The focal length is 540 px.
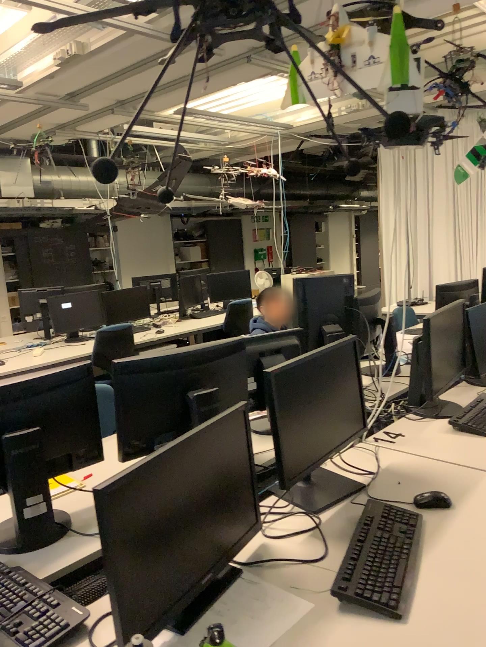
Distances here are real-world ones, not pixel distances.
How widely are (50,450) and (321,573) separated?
902mm

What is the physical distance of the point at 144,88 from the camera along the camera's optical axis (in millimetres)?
4168

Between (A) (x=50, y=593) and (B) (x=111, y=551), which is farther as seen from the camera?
(A) (x=50, y=593)

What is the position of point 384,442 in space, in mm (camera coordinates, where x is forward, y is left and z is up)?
(2160, -574, -506)

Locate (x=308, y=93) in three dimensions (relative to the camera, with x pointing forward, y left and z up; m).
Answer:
(1.57, -0.20, 0.65)

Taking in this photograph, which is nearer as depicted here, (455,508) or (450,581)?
(450,581)

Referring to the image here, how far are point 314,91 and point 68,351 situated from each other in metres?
3.61

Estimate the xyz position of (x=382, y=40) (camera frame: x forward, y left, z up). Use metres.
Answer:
(1.49, -0.39, 0.77)

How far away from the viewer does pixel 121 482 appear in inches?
42.4

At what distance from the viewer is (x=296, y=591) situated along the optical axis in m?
1.29

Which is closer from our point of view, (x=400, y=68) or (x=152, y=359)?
(x=400, y=68)

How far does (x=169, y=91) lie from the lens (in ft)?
14.4

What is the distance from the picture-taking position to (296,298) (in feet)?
8.98

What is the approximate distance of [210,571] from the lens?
1.34 metres

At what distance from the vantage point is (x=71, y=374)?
1741mm

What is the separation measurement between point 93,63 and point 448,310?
2823 mm

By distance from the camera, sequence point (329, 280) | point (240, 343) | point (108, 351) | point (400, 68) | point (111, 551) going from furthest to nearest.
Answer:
point (108, 351) → point (329, 280) → point (240, 343) → point (400, 68) → point (111, 551)

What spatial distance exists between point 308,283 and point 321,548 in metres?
1.53

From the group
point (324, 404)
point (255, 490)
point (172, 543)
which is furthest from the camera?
point (324, 404)

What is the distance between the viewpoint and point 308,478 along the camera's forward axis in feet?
6.09

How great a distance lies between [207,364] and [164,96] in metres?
3.27

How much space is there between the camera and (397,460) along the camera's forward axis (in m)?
1.98

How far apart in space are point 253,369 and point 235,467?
37.0 inches
